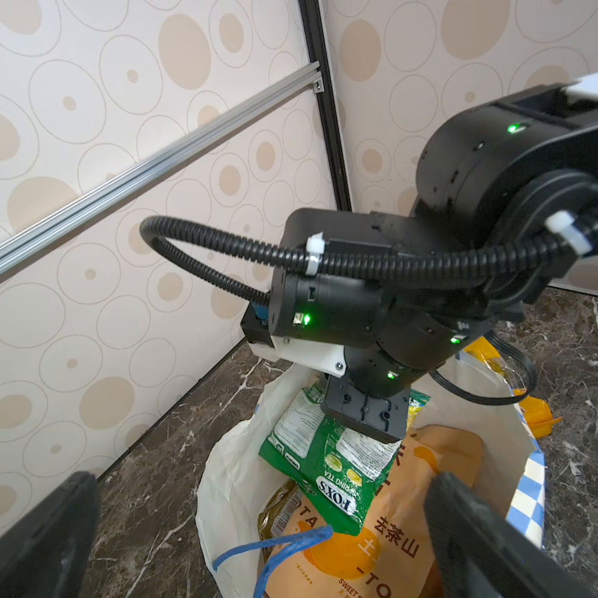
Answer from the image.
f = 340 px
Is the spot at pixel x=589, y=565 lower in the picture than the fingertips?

Yes

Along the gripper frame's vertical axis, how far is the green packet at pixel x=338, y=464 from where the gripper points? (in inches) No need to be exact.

Down by 8 inches

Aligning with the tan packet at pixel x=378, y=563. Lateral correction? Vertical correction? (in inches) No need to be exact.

Right by 4 inches, down by 11 inches

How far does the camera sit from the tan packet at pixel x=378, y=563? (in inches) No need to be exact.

Roughly 13 inches

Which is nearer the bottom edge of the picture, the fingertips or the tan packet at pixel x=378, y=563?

The tan packet at pixel x=378, y=563

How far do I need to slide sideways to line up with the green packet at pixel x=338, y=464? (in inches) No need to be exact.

Right by 3 inches

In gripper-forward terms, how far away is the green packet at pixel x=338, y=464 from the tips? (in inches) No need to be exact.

Roughly 6 inches

